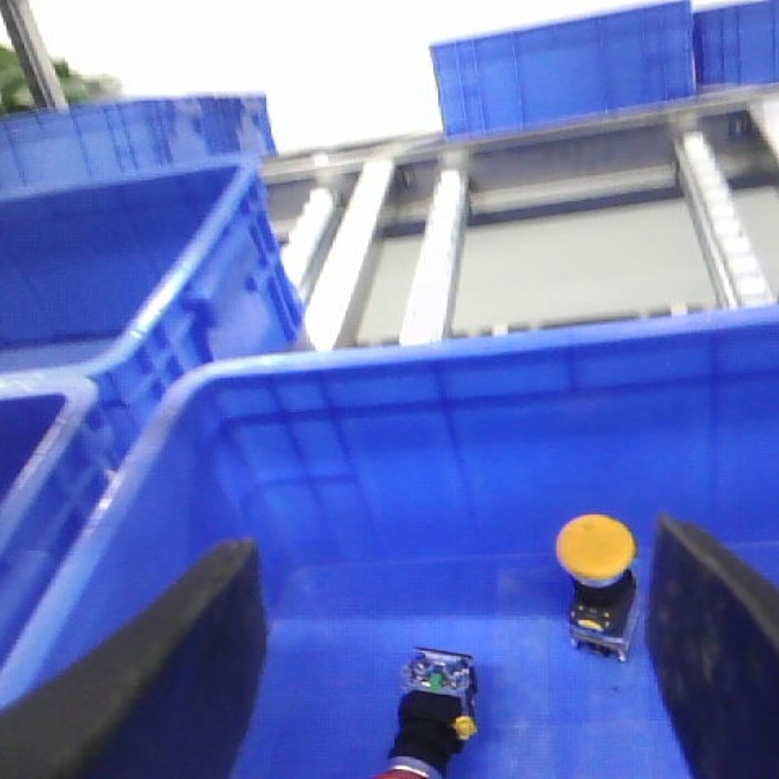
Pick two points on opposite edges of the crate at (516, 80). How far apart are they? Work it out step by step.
Real size ≈ 41.6 cm
Opposite edges: (439, 93), (690, 49)
Apparent size = √((690 − 439)² + (93 − 49)²) = 255 px
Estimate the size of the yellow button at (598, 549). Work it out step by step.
Real size ≈ 3.8 cm
Opposite edges: (557, 549), (635, 549)
Apparent size = 635 − 557 = 78 px
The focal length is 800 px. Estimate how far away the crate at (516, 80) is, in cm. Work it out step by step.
Depth = focal length × real size ÷ apparent size = 800 × 41.6 ÷ 255 = 130.5 cm
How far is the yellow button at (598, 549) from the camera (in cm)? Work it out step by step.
Depth = focal length × real size ÷ apparent size = 800 × 3.8 ÷ 78 = 39.0 cm
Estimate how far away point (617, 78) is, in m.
1.338
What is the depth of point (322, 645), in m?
0.476
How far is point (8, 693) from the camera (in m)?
0.292
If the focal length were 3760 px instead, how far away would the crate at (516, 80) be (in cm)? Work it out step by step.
Depth = focal length × real size ÷ apparent size = 3760 × 41.6 ÷ 255 = 613.4 cm
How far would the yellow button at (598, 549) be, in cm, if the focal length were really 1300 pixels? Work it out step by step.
Depth = focal length × real size ÷ apparent size = 1300 × 3.8 ÷ 78 = 63.3 cm
